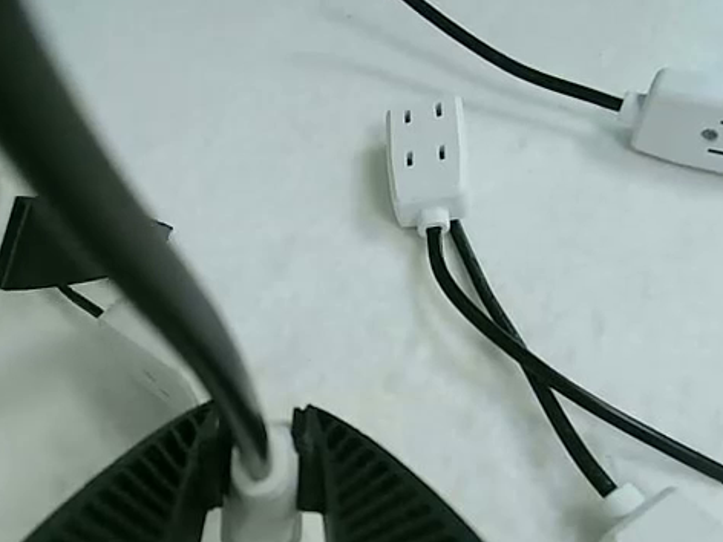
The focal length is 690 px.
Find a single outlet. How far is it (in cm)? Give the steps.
Pixel: (717, 124)
Edge pixels: (698, 168), (707, 72)
Apparent size = sqrt((707 - 698)**2 + (168 - 72)**2) = 96 px
Actual size ~ 3.4 cm
Distance from the camera = focal length * actual size / apparent size = 690 * 3.4 / 96 = 24.4 cm
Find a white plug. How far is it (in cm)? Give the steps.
Pixel: (258, 519)
Edge pixels: (230, 489), (296, 489)
Apparent size = 296 - 230 = 66 px
Actual size ~ 1.2 cm
Distance from the camera = focal length * actual size / apparent size = 690 * 1.2 / 66 = 12.5 cm
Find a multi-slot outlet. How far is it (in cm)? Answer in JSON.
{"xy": [426, 153], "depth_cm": 25.1}
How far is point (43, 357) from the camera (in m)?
0.25
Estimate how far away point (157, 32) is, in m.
0.35
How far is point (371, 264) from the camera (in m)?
0.25
